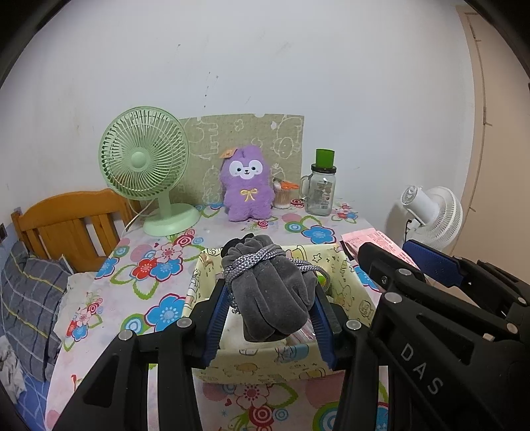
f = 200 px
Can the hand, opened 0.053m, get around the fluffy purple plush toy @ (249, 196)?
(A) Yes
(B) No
(B)
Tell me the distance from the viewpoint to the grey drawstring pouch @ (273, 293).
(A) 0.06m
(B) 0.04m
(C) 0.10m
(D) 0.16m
(C)
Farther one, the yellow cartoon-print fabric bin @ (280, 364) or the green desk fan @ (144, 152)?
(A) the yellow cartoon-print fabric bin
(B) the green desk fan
(B)
